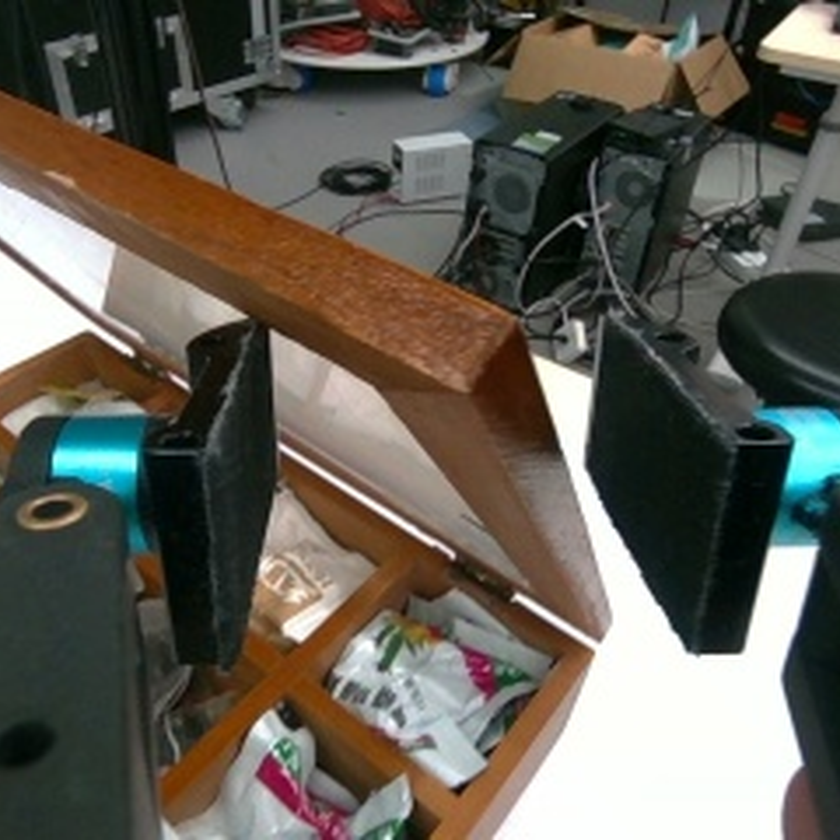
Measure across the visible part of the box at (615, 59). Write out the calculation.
Physical size ≈ 66.6 cm
Edges: (515, 52), (738, 68)
Size in the image = √((738 − 515)² + (68 − 52)²) = 224 px
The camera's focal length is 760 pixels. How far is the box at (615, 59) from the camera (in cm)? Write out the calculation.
Distance from the camera = focal length × physical size / size in the image = 760 × 66.6 / 224 = 226.0 cm
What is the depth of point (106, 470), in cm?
8.3
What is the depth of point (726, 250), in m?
1.844
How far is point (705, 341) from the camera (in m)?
1.606
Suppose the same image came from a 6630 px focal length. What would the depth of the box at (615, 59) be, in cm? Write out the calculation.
Distance from the camera = focal length × physical size / size in the image = 6630 × 66.6 / 224 = 1971.2 cm
